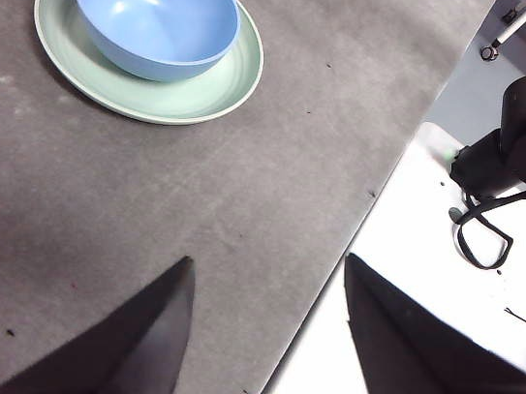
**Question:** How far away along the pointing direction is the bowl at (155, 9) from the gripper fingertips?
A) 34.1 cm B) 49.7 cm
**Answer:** A) 34.1 cm

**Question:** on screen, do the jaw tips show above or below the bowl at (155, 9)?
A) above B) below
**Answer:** B) below

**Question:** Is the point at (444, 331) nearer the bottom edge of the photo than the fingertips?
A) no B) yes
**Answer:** B) yes

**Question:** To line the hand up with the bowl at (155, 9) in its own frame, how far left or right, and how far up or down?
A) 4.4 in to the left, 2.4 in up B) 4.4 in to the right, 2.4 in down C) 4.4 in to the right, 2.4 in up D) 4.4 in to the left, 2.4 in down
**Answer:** A) 4.4 in to the left, 2.4 in up

